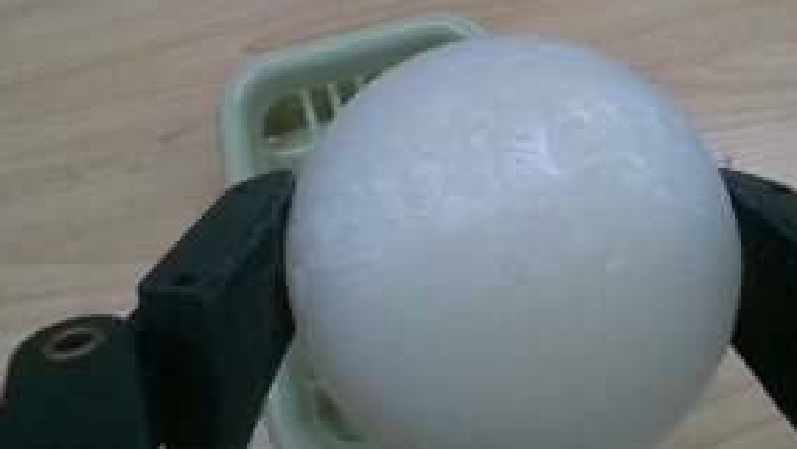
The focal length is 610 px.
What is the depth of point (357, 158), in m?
0.080
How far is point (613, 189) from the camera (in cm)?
7.5
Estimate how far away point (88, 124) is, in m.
0.209
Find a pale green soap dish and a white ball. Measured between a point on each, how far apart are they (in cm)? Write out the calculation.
Pale green soap dish: pixel (290, 88), depth ≈ 18.6 cm
White ball: pixel (514, 237), depth ≈ 7.3 cm
Gap across the image ≈ 6.4 cm
Depth gap = 18.6 - 7.3 = 11.3 cm
Total distance = √(gap across the image² + depth gap²) = √(6.4² + 11.3²) = 13.0 cm
